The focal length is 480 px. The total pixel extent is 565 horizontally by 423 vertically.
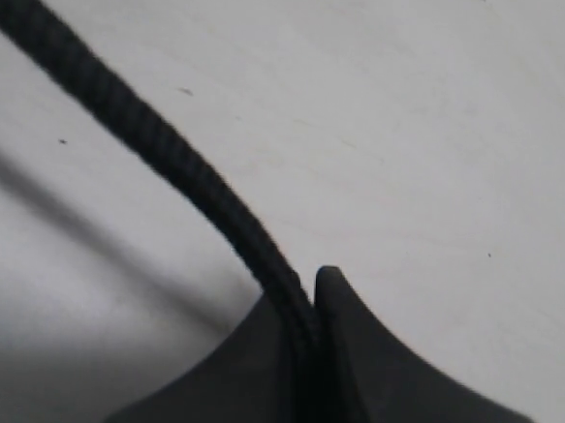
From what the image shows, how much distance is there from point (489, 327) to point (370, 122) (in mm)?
98

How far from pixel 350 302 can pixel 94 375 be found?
0.06 m

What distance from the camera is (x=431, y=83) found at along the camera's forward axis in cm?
20.7

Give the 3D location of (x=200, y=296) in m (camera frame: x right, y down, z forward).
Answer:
(-0.023, 0.023, 0.133)

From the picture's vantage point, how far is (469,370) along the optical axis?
0.612ft

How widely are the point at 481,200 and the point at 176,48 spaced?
14.5 cm

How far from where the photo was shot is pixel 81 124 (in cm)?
12.4

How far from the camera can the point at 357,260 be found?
16.6 cm

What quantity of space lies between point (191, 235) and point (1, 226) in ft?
0.15

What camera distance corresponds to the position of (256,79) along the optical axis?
0.16m

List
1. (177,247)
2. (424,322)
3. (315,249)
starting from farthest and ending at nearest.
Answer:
(424,322), (315,249), (177,247)

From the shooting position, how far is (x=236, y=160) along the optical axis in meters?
0.15

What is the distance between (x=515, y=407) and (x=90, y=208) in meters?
0.18

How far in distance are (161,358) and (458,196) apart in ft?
0.46

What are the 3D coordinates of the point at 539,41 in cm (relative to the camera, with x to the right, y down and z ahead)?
(14.6, -9.7, 26.8)

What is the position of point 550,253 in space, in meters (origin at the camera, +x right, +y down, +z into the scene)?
(0.131, 0.020, 0.233)

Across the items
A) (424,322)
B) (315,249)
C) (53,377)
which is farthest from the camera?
(424,322)

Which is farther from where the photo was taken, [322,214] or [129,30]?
[322,214]

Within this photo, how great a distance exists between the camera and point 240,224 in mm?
80

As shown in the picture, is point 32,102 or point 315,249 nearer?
point 32,102

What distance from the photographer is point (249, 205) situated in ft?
0.48

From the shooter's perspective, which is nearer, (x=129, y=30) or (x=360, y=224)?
(x=129, y=30)

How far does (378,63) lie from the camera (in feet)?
0.62
